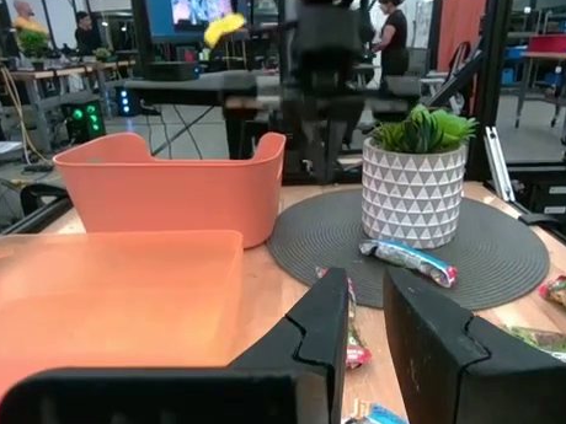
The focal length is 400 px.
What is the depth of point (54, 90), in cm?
429.6
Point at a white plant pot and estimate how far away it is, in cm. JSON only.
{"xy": [414, 183], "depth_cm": 48.6}
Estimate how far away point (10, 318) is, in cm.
37.9
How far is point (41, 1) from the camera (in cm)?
420.2
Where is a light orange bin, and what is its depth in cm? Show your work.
Position in the image: (138, 192)
Opposite edges: (69, 192), (280, 190)
Size in the image = √((280 − 69)² + (192 − 190)²) = 211 px
Actual size ≈ 24.8 cm
Depth = focal length × actual size ÷ size in the image = 400 × 24.8 ÷ 211 = 47.0 cm
